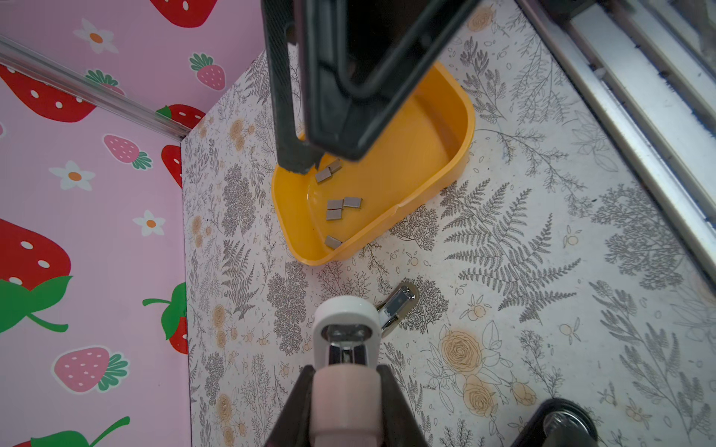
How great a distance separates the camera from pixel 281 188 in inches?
14.11

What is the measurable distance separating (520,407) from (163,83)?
2.843ft

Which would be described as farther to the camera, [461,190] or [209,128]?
[209,128]

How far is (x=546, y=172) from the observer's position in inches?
9.45

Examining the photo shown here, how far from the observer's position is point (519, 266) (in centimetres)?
24.1

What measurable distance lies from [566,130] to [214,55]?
0.68m

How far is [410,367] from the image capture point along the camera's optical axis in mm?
281

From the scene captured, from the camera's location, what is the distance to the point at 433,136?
303 mm

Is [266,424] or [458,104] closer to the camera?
[458,104]

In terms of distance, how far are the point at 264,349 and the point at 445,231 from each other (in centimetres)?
32.6

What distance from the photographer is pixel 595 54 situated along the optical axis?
0.23 m

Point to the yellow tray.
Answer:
[457,128]

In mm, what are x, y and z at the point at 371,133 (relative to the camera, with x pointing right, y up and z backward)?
(6, 24, -63)

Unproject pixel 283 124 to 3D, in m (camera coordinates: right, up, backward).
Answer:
(-0.031, 0.048, -0.119)

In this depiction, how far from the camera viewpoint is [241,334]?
44.2 cm

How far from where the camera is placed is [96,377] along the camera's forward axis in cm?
42.9

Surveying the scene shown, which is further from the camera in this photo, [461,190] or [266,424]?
[266,424]

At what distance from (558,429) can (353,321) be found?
20.2 centimetres
